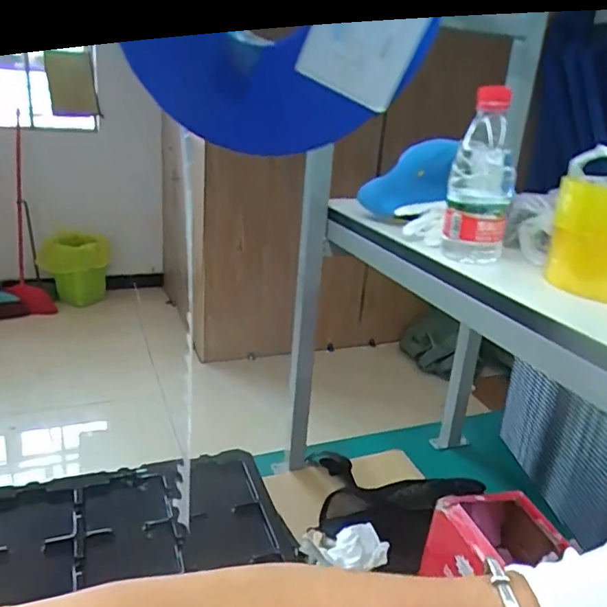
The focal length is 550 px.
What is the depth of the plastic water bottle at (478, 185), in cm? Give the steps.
Endpoints: (498, 84), (468, 264)
Actual size ≈ 18.0 cm
Apparent size = √((498 − 468)² + (264 − 84)²) = 182 px
Depth = focal length × actual size / apparent size = 550 × 18.0 / 182 = 54.4 cm
